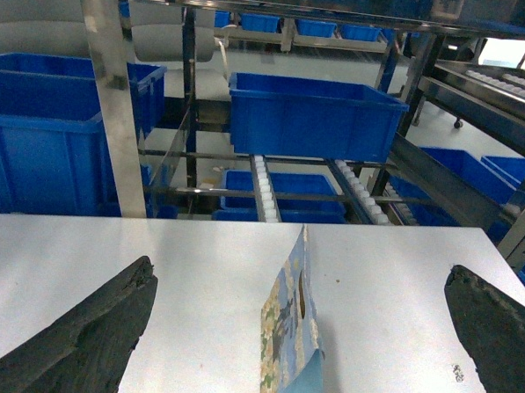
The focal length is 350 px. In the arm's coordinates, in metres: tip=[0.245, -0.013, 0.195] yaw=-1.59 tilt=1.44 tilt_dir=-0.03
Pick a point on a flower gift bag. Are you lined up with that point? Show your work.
Flower gift bag: at (287, 331)
Going straight down, the gripper lands: below the picture
Offset right in the picture: about 0.029 m
Offset up in the picture: about 0.113 m
Picture right, in the arm's axes = (cos(yaw), sin(yaw)) = (cos(-1.59), sin(-1.59)) = (-0.019, -1.000)
Picture up, in the arm's axes = (-sin(yaw), cos(yaw)) = (1.000, -0.019)
Move = offset right * picture right + offset up * picture up = 0.029 * (-0.019, -1.000) + 0.113 * (1.000, -0.019) = (0.112, -0.031) m
Goal = tip + move = (0.245, -0.013) + (0.112, -0.031) = (0.357, -0.044) m
Distance to move = sqrt(0.112^2 + (-0.031)^2) = 0.116 m
Lined up (within 0.02 m)? 0.116 >= 0.02, so no
